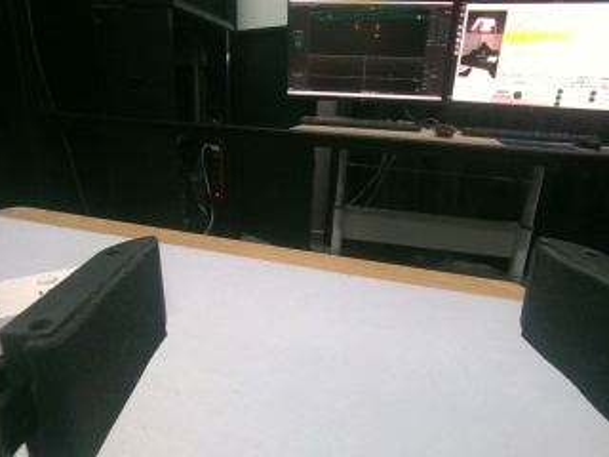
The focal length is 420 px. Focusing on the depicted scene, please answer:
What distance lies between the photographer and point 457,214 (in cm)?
234.4

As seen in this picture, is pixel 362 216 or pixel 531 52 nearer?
pixel 531 52

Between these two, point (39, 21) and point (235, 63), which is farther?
point (235, 63)

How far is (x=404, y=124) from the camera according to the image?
1.64m

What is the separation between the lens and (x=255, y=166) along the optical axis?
233.3 cm

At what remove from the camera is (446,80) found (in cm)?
168.2

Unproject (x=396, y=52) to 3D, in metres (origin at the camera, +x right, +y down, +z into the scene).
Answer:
(0.375, -0.716, 1.682)

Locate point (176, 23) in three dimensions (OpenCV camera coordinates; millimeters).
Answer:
(-509, -811, 1619)

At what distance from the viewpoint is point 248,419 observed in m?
0.25

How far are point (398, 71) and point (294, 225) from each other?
0.99 meters

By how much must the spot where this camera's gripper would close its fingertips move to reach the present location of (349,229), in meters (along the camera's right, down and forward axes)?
(0.209, -0.002, 1.892)

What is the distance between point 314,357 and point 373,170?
2.21 m

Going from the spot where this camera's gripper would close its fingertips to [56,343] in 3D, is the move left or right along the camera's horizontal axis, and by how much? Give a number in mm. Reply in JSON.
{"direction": "left", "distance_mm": 41}

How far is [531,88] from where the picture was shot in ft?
5.22

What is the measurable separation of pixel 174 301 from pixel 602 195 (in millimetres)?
2457

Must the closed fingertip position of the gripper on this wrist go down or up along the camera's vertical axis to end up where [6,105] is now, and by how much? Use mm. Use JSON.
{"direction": "up", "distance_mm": 431}

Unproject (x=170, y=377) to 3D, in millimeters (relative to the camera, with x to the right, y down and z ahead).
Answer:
(-93, 103, 284)

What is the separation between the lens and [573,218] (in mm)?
2242

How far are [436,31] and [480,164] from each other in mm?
850

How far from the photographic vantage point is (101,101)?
1.47 meters

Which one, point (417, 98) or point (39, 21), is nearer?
point (39, 21)

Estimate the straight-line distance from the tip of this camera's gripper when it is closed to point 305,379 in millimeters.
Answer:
205

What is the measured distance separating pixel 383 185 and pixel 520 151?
136.4 centimetres

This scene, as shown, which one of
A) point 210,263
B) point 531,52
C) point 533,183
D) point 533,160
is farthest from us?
point 533,183

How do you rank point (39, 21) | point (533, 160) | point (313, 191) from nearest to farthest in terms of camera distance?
point (533, 160) → point (39, 21) → point (313, 191)

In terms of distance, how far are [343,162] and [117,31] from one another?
1.06 m

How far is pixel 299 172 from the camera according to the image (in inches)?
87.98
